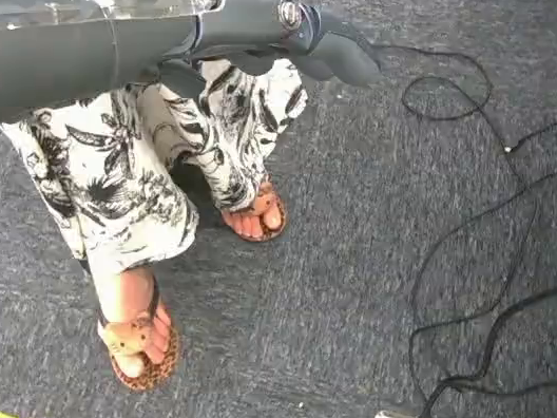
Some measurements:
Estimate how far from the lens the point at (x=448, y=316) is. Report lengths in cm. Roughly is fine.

66 cm

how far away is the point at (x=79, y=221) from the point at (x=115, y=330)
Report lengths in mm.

152 mm

